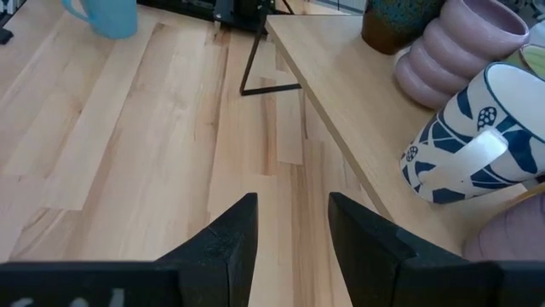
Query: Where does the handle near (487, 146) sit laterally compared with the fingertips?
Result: 12.8cm right
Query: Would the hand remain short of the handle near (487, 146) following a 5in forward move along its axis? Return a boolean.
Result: false
